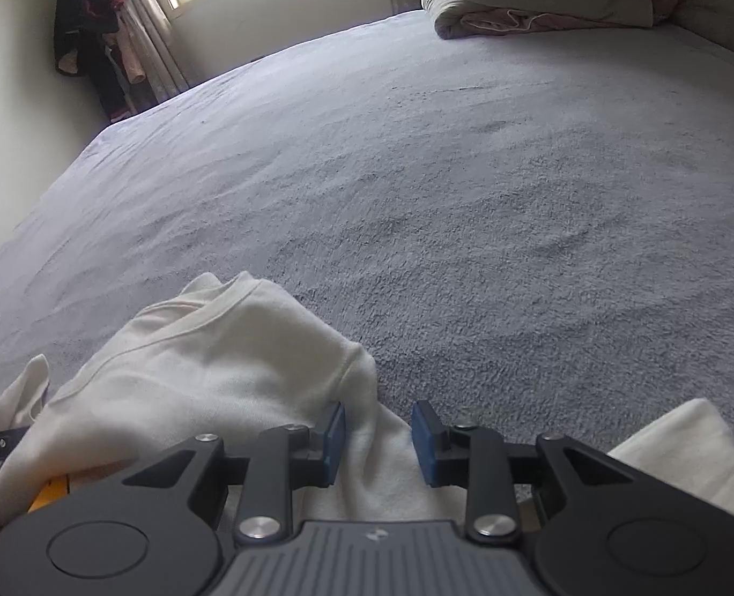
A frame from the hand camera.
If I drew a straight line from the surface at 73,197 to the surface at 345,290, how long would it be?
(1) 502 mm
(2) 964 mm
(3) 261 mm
(2)
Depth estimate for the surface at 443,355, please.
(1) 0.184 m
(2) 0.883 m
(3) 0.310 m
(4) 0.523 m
(1)
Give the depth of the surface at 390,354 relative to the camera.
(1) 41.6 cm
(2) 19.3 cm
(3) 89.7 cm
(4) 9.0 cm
(2)
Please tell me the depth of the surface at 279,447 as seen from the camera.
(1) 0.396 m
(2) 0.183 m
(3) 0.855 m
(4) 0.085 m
(4)
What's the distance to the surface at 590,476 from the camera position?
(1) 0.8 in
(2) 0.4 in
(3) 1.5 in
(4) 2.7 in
(4)
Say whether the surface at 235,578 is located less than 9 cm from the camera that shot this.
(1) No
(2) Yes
(2)
